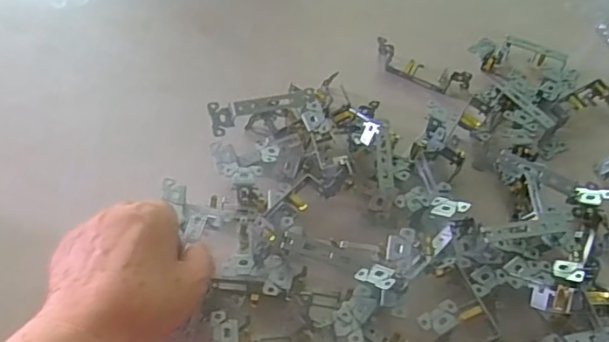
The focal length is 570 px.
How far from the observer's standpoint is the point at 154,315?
1.030 ft

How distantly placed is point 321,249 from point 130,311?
187 mm

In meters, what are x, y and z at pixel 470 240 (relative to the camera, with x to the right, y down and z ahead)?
(0.133, 0.056, 0.457)

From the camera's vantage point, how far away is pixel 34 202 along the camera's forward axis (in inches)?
19.21

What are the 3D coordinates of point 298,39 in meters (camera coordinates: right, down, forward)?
(-0.007, -0.145, 0.635)

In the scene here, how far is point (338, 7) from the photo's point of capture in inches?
26.78

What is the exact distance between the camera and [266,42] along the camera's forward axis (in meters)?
0.627

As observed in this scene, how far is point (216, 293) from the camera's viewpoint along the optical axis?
16.65 inches

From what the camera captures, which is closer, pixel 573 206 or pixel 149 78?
pixel 573 206

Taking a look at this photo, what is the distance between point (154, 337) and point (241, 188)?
7.37 inches

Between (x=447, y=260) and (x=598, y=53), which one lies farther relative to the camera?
(x=598, y=53)

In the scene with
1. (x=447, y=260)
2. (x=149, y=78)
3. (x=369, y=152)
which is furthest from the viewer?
(x=149, y=78)

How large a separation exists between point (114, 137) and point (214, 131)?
9.2 centimetres

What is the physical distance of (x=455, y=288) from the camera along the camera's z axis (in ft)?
1.474

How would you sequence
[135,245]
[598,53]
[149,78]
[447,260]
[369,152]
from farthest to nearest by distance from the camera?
[598,53] → [149,78] → [369,152] → [447,260] → [135,245]

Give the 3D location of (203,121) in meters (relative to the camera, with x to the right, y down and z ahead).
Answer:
(-0.094, -0.046, 0.533)

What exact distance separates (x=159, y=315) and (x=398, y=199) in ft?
0.758

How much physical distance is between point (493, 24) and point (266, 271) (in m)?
0.413

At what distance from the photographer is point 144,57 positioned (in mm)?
596

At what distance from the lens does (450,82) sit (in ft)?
1.992

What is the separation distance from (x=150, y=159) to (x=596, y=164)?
0.417 meters

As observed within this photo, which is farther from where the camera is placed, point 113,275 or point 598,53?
point 598,53

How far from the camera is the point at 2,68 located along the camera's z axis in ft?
1.884
